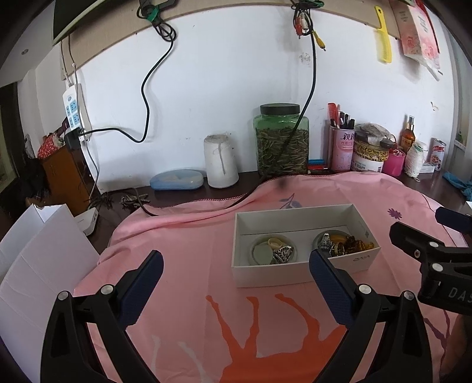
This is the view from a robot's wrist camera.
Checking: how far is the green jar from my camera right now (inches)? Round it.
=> ~13 inches.
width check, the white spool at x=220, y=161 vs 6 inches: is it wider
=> No.
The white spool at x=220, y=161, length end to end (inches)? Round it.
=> ~5 inches.
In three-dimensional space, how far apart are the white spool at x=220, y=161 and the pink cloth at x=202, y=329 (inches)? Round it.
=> ~12 inches.
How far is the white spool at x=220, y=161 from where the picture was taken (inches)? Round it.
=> ~15 inches.
